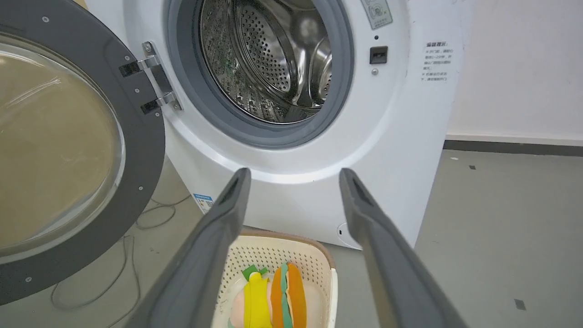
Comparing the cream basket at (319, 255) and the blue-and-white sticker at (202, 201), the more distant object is the blue-and-white sticker.
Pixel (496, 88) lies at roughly 0.667 m from the camera.
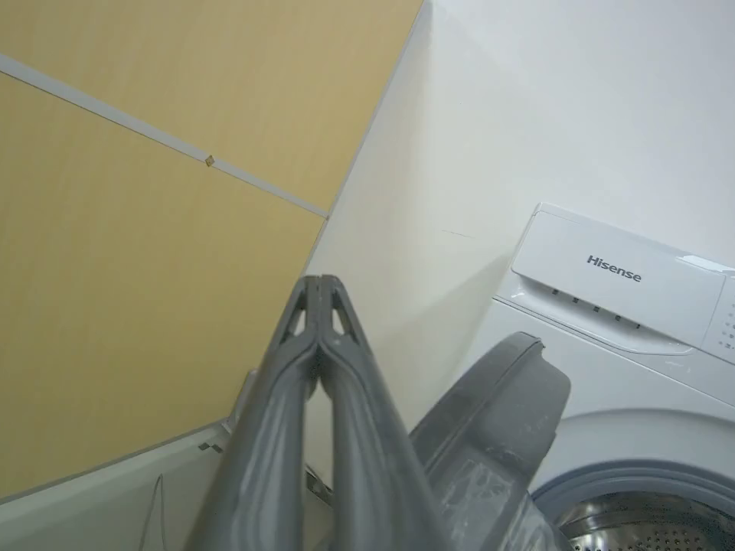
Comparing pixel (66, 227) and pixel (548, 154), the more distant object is pixel (548, 154).
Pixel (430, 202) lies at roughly 1.070 m from the camera.
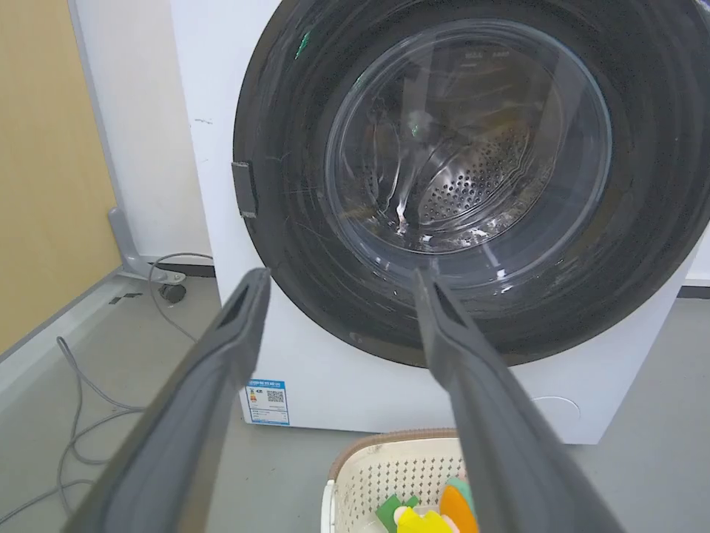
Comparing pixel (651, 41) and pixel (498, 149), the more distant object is pixel (498, 149).
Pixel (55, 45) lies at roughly 0.778 m from the camera.
